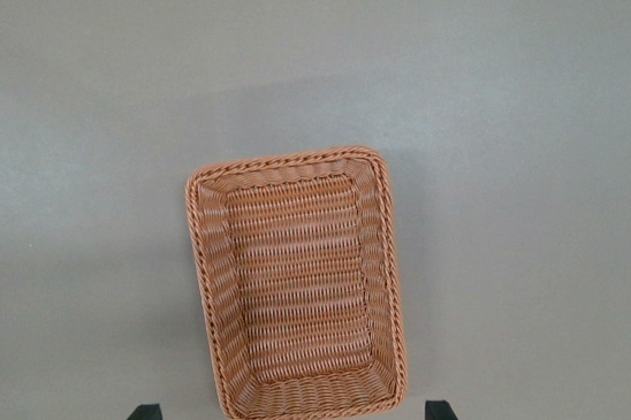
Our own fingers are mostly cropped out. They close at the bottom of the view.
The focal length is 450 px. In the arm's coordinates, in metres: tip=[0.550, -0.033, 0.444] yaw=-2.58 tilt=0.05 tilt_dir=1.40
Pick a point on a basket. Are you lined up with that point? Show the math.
Basket: pixel (291, 231)
Where the gripper would land: (323, 243)
Offset right in the image ≈ -0.042 m
Offset up in the image ≈ 0.017 m
Image right, in the arm's axes = (cos(yaw), sin(yaw)) = (cos(-2.58), sin(-2.58)) = (-0.846, -0.533)
Image up, in the arm's axes = (-sin(yaw), cos(yaw)) = (0.533, -0.846)
Move = offset right · image right + offset up · image up = -0.042 · (-0.846, -0.533) + 0.017 · (0.533, -0.846) = (0.045, 0.008) m
New position = tip + move = (0.550, -0.033) + (0.045, 0.008) = (0.595, -0.025) m
Length of the move = √(0.045² + 0.008²) = 0.046 m
Lined up (within 0.02 m)? 0.046 ≥ 0.02, so no
